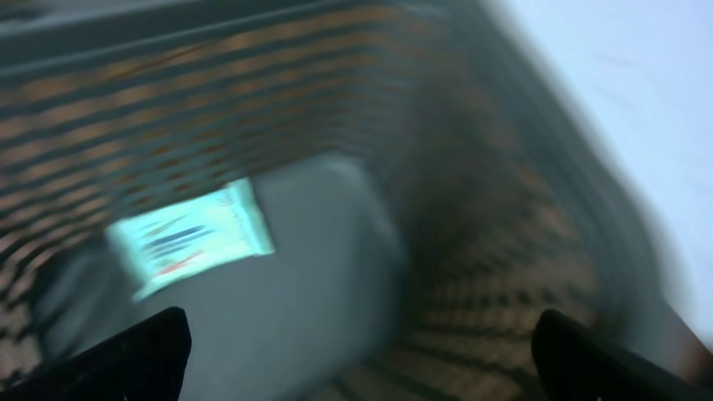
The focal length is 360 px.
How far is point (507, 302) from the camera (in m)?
0.290
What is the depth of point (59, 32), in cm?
17.5
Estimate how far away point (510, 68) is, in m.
0.243
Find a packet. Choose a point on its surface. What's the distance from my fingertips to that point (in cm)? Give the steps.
Where the fingertips would meet: pixel (355, 329), depth ≈ 9.5 cm
Packet: pixel (202, 233), depth ≈ 35.9 cm
Forward = object depth − fingertip depth = 35.9 − 9.5 = 26.4 cm
Right of the fingertips ≈ -15.5 cm
Down from the fingertips ≈ -0.2 cm
Total distance = √(forward² + right² + down²) = √(26.4² + (-15.5)² + (-0.2)²) = 30.6 cm
